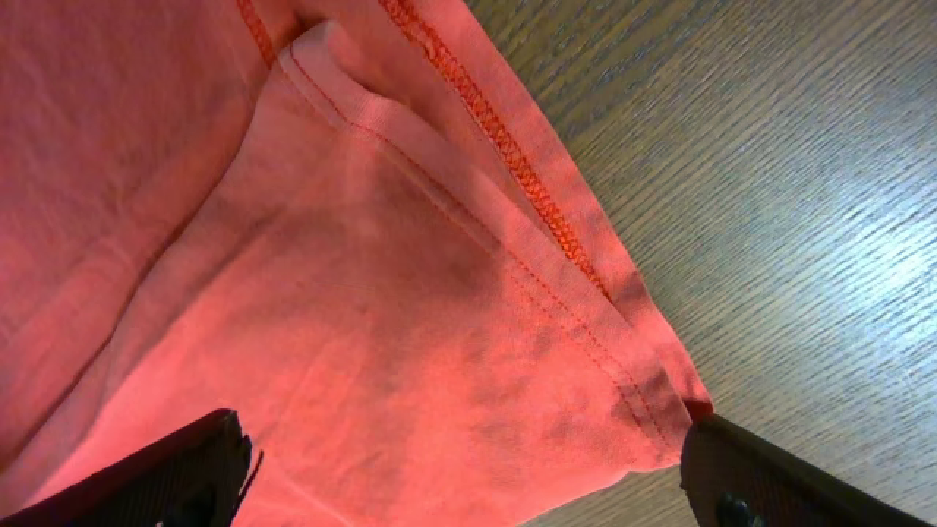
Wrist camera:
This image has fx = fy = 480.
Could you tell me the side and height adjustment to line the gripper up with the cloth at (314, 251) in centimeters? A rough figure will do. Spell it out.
Left by five centimetres, then up by zero centimetres
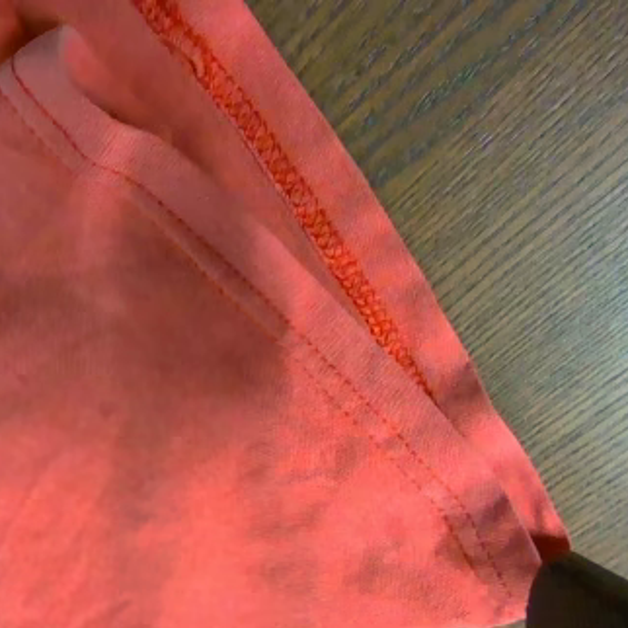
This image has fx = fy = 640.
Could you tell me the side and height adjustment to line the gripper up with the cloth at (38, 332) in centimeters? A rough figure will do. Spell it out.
Left by five centimetres, then up by zero centimetres
